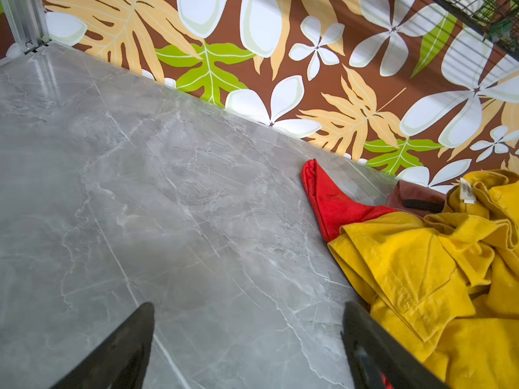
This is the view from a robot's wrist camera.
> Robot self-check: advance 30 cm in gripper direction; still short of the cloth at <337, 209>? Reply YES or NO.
NO.
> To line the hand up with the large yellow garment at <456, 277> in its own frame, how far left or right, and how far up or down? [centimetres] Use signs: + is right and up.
(23.6, -10.3)
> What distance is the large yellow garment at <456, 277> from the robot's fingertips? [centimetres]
28.2
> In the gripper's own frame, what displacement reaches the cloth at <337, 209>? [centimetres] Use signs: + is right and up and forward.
(14.5, -9.1, 23.5)
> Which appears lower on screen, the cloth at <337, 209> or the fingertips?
The fingertips.
